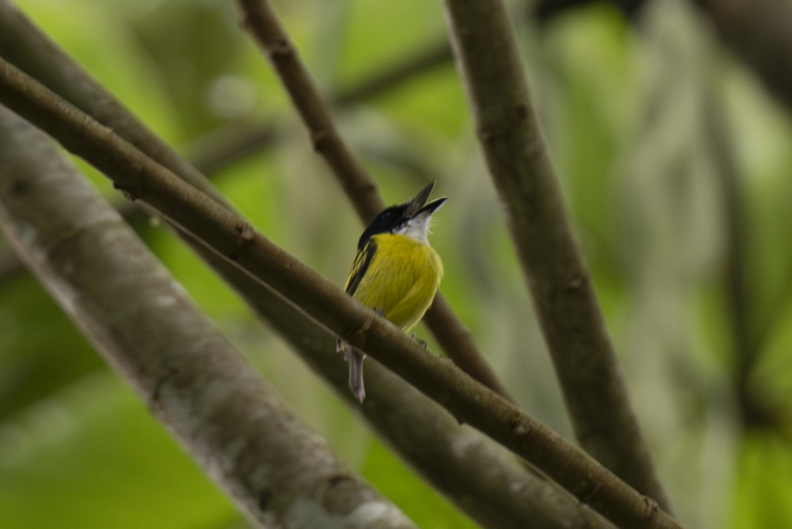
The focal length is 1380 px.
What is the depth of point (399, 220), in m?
0.608
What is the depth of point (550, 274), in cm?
49.8
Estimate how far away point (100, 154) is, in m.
0.398
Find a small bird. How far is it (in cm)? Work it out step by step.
Pixel: (395, 271)
Edge pixels: (353, 393), (432, 182)
Size in pixels = sqrt((432 - 353)**2 + (393 - 182)**2) = 225 px
Actual size ~ 9.3 cm
Depth = focal length * actual size / size in pixels = 1380 * 9.3 / 225 = 57.0 cm
